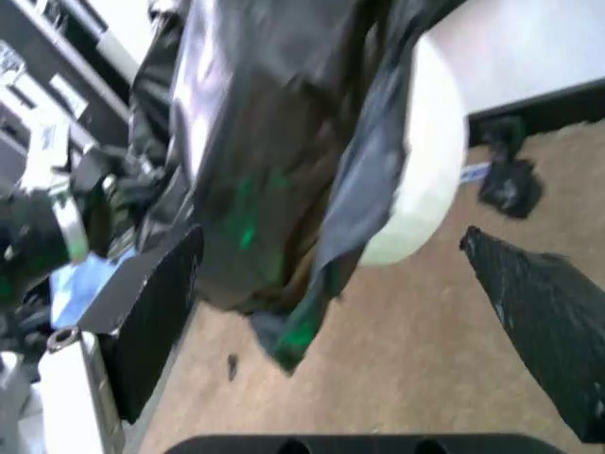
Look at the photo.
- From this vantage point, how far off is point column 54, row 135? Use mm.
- About 274 millimetres
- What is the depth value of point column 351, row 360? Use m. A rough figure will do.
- About 0.49 metres
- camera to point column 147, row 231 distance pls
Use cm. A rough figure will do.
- About 24 centimetres
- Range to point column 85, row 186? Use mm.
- About 242 millimetres
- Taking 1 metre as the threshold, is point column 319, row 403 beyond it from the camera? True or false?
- False
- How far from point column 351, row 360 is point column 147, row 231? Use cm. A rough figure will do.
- About 36 centimetres
